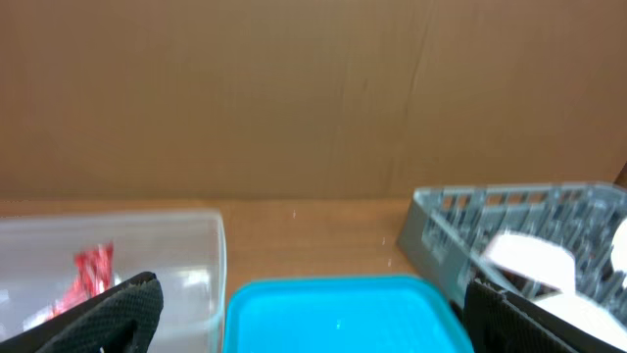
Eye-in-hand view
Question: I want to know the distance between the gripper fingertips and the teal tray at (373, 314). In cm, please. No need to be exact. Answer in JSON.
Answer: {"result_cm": 39}

